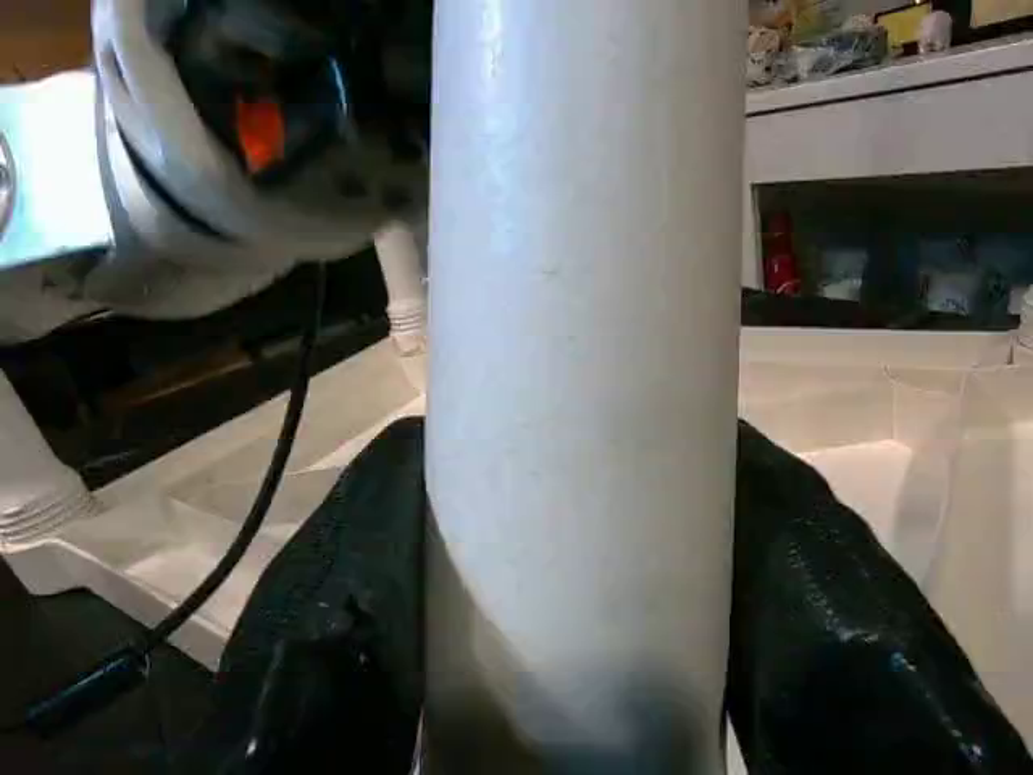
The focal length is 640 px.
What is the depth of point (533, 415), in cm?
7.2
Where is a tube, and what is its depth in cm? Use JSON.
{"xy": [586, 170], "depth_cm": 7.0}
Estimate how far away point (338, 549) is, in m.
0.072
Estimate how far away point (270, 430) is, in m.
0.477
